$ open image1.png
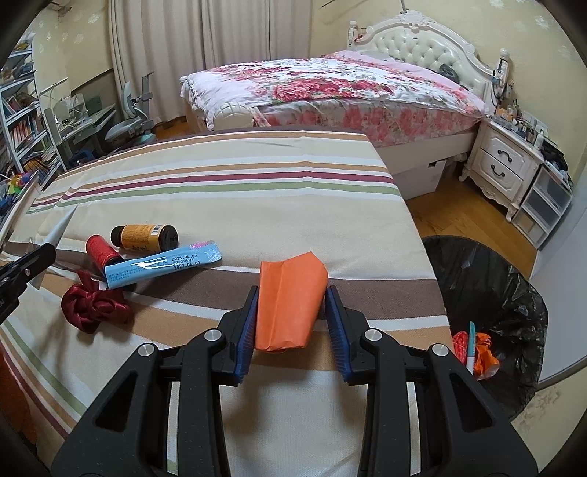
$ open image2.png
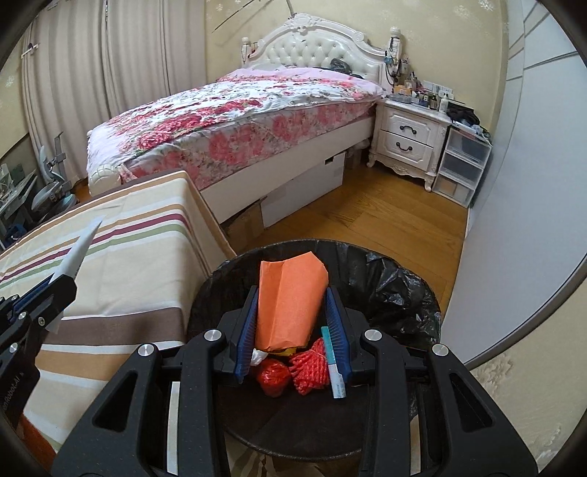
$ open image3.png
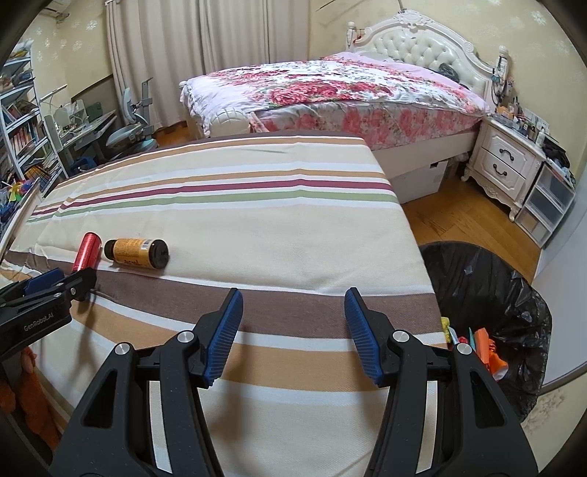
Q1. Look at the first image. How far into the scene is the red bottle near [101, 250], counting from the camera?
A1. Around 0.140 metres

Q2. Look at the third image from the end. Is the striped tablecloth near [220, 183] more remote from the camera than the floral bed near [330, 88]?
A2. No

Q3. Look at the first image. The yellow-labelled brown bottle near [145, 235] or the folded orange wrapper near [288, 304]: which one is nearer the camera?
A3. The folded orange wrapper

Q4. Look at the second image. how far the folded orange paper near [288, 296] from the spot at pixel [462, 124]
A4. Around 1.599 metres

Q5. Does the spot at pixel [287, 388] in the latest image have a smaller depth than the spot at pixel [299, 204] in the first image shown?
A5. Yes

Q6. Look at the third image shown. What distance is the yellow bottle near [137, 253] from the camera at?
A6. Around 0.146 metres

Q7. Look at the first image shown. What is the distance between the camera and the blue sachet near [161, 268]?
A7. Around 0.136 metres

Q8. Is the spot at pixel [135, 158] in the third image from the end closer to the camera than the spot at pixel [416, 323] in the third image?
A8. No

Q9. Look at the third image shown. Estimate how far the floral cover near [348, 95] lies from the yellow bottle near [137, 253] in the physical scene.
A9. Around 0.687 metres

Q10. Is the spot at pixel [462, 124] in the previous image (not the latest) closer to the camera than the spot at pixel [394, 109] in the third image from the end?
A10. No

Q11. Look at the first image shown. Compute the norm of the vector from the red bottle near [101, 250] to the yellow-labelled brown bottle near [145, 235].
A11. Around 0.049 metres

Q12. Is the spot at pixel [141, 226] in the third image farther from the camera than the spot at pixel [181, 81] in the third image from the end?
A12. No

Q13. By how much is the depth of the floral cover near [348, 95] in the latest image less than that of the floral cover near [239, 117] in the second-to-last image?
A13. 0.093 metres

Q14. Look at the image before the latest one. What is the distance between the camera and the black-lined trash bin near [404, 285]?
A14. Around 0.246 metres

